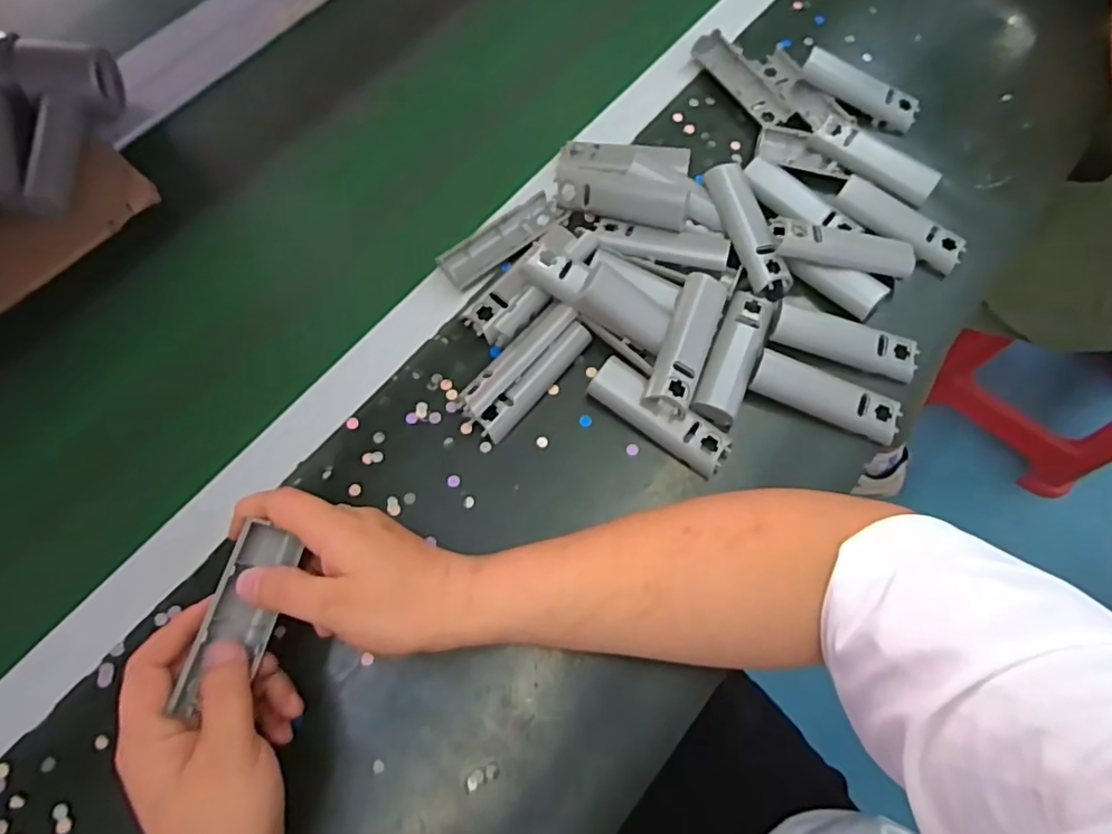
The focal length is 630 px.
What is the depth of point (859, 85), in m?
0.529
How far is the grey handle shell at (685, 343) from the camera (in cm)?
43.5
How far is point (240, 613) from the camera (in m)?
0.333
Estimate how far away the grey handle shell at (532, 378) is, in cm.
44.1
